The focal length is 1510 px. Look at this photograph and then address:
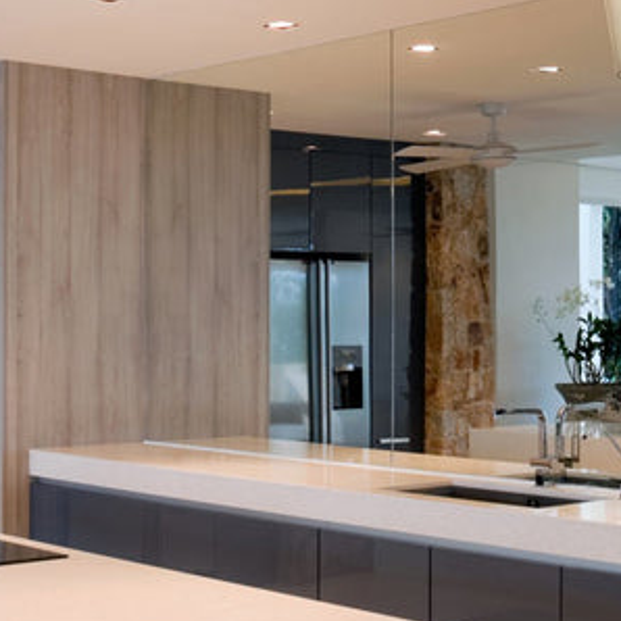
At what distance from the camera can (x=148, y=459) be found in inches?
202

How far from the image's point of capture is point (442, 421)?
180 inches

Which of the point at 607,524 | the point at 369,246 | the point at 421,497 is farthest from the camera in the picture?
the point at 369,246

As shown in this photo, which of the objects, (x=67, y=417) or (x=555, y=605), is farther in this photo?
(x=67, y=417)

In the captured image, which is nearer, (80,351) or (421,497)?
(421,497)

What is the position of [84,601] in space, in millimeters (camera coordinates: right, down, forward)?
(-378, 485, 2487)

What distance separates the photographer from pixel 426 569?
3905 millimetres

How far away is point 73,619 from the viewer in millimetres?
2321

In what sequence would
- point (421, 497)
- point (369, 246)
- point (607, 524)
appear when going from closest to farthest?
point (607, 524), point (421, 497), point (369, 246)

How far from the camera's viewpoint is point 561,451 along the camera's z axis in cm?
424

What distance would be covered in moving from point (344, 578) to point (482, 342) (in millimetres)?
798

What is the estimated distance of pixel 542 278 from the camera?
13.8 feet

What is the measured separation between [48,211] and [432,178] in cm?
168

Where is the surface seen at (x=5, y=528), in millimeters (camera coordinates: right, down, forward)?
(-1126, 802, 5512)

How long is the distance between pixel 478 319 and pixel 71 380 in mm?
1882

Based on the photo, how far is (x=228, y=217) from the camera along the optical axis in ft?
18.6

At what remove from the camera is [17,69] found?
18.2ft

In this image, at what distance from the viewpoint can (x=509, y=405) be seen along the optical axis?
435 centimetres

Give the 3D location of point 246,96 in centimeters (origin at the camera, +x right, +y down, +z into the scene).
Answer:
(-23, -76, 553)

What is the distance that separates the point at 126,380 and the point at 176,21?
1524 mm

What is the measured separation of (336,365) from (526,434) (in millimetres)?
988

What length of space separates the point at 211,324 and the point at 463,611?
224 centimetres
